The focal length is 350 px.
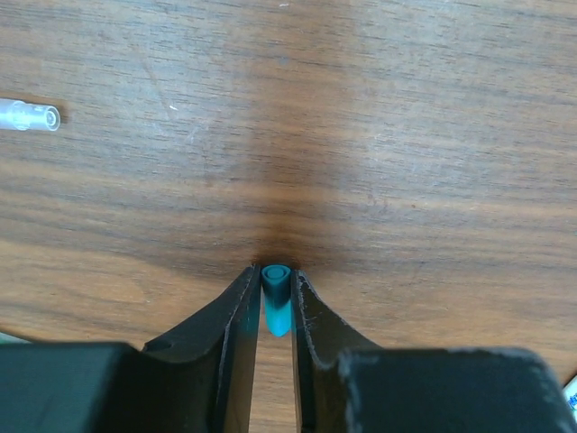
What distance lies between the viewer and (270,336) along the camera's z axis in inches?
6.67

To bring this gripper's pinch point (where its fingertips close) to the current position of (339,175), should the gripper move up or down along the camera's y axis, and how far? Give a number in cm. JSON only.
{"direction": "up", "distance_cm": 4.0}

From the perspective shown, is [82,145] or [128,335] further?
[128,335]

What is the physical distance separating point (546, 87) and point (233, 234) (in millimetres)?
119

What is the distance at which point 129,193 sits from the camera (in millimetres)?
133

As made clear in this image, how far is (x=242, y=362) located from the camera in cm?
8.9

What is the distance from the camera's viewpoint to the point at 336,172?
0.417 feet

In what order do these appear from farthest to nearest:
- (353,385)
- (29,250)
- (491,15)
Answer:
1. (29,250)
2. (491,15)
3. (353,385)

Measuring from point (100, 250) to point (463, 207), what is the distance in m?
0.147

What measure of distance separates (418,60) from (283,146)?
0.166 ft

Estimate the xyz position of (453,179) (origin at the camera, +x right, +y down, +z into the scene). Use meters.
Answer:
(0.058, -0.015, 0.127)

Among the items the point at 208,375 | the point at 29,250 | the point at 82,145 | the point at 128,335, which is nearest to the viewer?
the point at 208,375

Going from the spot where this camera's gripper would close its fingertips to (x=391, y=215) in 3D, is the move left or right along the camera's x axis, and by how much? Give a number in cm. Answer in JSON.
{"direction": "right", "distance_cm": 4.6}

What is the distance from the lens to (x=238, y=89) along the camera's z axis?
0.372 ft

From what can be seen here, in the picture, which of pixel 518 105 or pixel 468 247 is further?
pixel 468 247

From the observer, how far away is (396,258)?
145mm

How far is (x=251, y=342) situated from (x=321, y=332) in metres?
0.036

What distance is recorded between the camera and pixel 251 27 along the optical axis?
0.343ft

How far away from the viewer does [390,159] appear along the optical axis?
0.124m

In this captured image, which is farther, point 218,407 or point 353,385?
point 218,407

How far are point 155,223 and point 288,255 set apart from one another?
0.055m

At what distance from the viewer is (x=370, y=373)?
32 mm

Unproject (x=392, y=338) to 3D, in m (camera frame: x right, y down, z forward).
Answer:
(0.047, 0.057, 0.169)

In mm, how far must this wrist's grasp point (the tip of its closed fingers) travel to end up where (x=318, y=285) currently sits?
20

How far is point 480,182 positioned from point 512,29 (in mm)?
50

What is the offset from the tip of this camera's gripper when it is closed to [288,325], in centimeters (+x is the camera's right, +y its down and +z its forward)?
(0.5, 2.2, 0.5)

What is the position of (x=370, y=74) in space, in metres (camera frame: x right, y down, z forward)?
(0.024, -0.046, 0.110)
